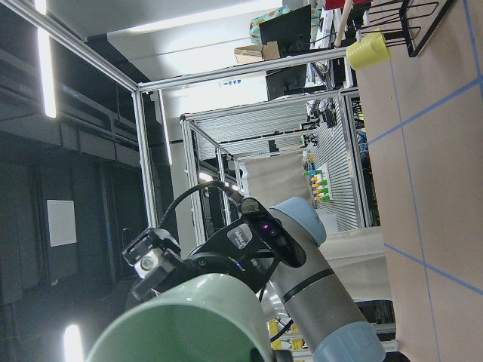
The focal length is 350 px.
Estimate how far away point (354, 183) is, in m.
2.007
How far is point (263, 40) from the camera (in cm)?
219.9
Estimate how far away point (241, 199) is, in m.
0.375
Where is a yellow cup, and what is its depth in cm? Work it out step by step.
Position in the image: (366, 53)
Endpoints: (363, 39), (371, 64)
Span in the image = sqrt((371 - 363)^2 + (64 - 39)^2) = 26 px
Physical span ≈ 6.0 cm
Depth = focal length * physical span / span in the image = 350 * 6.0 / 26 = 80.8 cm
